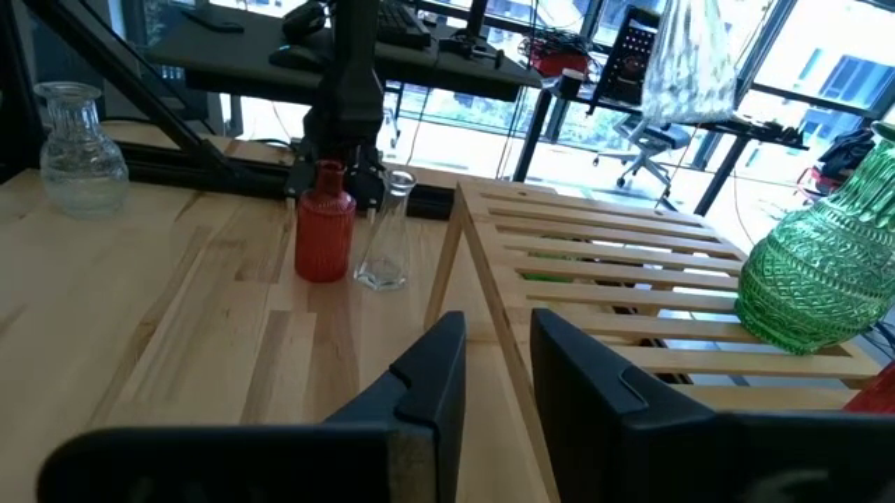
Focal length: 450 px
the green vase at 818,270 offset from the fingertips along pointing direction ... 5.3 in
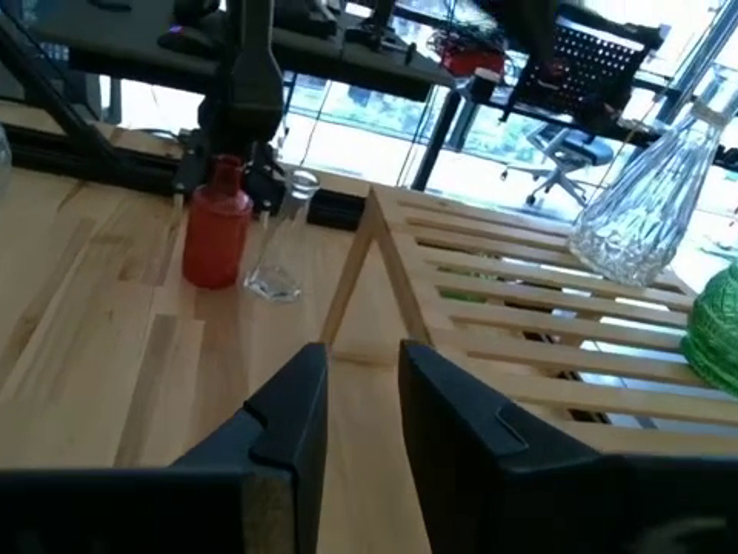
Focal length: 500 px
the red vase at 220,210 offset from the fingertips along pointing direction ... 14.2 in
